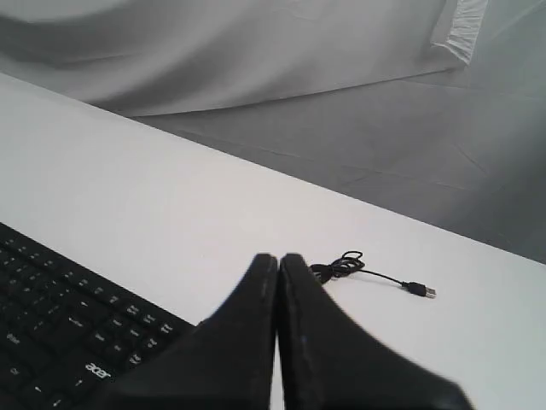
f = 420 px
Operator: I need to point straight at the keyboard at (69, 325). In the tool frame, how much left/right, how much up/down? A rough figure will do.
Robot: left: 17 centimeters, then down: 16 centimeters
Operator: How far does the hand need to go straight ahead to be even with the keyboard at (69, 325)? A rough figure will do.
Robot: 20 centimeters
